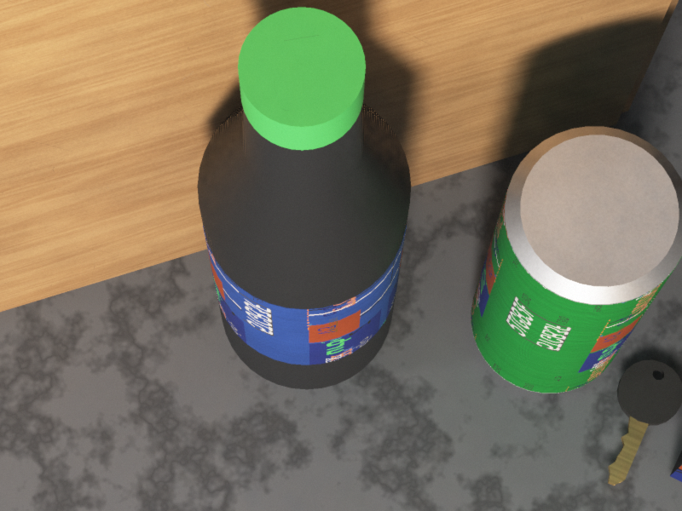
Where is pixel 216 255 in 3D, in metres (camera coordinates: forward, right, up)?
(0.555, -0.035, 0.000)

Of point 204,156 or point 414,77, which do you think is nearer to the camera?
point 204,156

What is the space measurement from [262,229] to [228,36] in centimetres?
5.3

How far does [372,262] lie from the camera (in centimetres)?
53.9

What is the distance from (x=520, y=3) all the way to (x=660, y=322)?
0.17 meters

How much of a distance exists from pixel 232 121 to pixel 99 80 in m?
0.04

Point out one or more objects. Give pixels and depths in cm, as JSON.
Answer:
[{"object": "bottle", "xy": [304, 205], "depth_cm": 50.6}, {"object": "key", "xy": [644, 408], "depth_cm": 66.7}]

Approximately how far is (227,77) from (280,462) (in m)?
0.18

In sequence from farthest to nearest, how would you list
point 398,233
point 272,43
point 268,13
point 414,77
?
1. point 414,77
2. point 398,233
3. point 268,13
4. point 272,43

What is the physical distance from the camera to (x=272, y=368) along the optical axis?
64.8 cm

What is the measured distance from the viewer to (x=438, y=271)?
68.3 centimetres

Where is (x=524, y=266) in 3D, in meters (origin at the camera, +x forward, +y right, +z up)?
(0.548, 0.052, -0.003)

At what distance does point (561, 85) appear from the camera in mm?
635

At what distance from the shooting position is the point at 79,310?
677mm

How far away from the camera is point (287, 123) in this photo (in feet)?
1.48

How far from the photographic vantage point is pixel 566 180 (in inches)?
21.71

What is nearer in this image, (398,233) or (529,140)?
(398,233)

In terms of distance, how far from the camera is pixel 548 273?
545 millimetres
